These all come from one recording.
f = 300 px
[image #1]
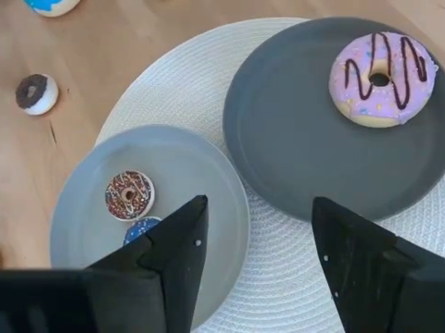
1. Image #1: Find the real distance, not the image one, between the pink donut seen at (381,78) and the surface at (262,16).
15.0 centimetres
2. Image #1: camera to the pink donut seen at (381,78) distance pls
25.8 centimetres
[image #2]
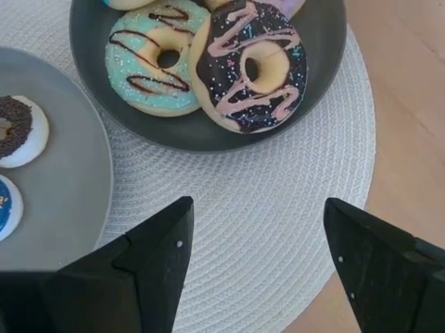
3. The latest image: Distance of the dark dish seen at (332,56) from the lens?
21.4 centimetres
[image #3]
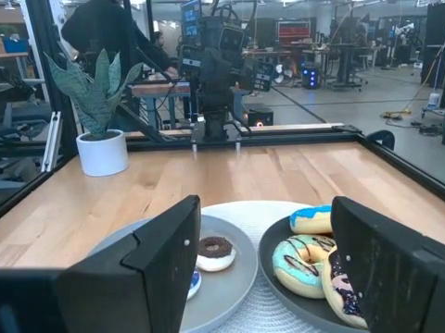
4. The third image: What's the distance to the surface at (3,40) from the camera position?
380.9 centimetres
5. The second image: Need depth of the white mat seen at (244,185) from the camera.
21.6 centimetres
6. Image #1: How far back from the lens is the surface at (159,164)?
30.5 centimetres
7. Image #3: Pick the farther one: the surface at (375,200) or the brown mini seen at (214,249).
the surface at (375,200)
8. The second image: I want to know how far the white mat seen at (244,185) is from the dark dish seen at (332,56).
11.3 centimetres
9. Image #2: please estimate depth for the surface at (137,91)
20.0 centimetres
